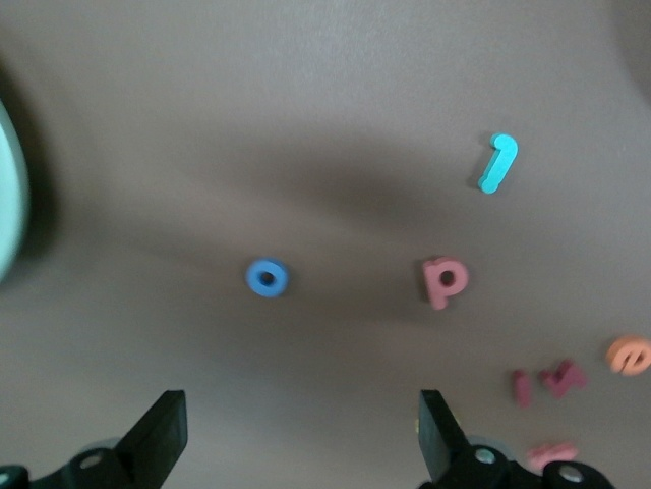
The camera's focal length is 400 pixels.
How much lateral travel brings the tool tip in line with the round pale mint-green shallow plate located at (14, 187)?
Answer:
Probably 16.1 centimeters to the left.
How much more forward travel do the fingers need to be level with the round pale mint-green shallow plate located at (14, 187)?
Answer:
Around 5.6 centimeters forward.
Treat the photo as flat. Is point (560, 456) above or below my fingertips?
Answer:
In the photo, point (560, 456) is below the fingertips.
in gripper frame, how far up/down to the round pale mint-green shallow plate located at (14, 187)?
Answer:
It's 9.1 centimeters up.
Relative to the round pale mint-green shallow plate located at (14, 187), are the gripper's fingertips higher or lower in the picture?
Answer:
In the picture, the gripper's fingertips appear lower than the round pale mint-green shallow plate located at (14, 187).
